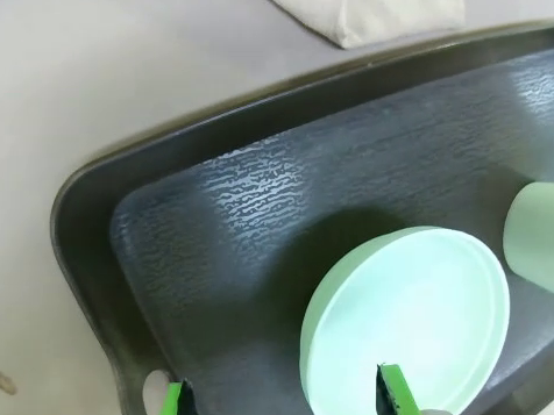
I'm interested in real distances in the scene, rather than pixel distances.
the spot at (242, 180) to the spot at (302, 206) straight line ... 32 mm
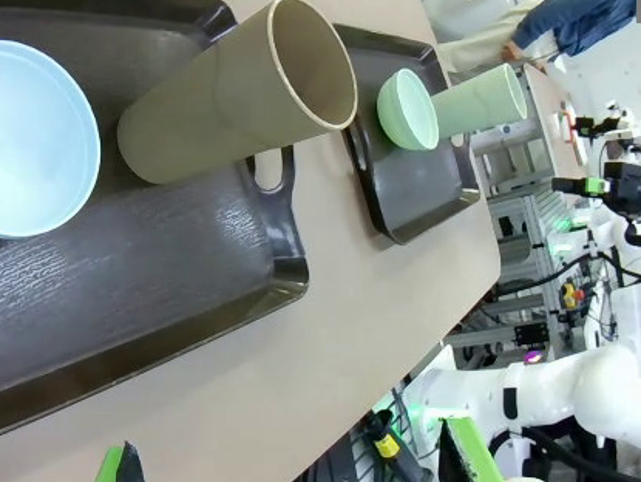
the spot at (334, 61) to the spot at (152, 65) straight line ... 179 mm
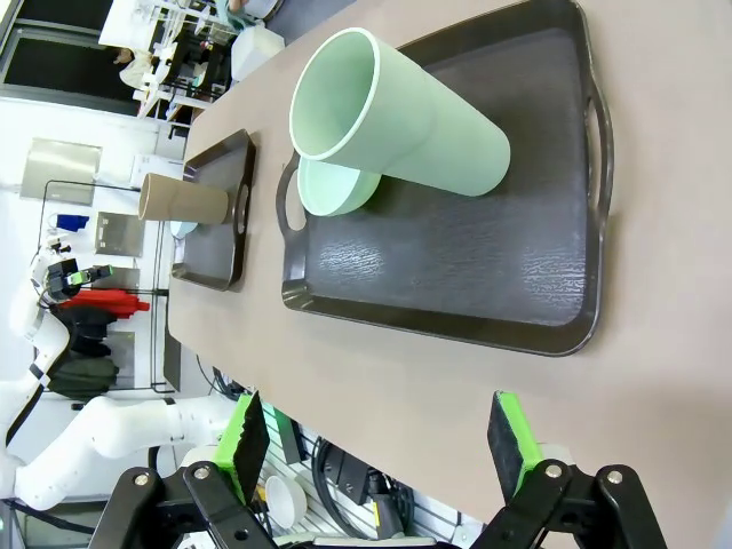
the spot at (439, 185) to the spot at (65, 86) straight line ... 4689 mm
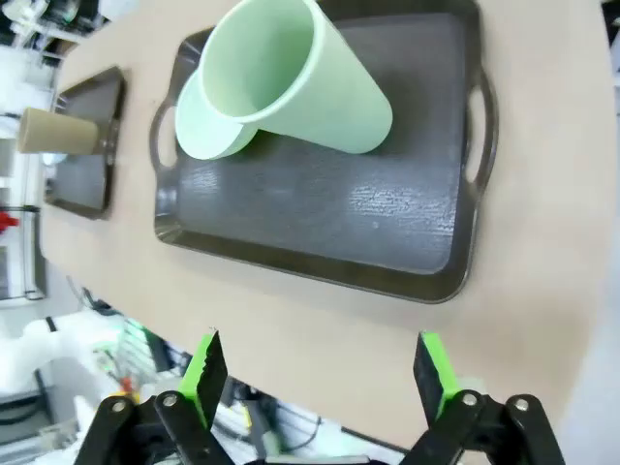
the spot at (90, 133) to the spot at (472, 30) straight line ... 630 mm
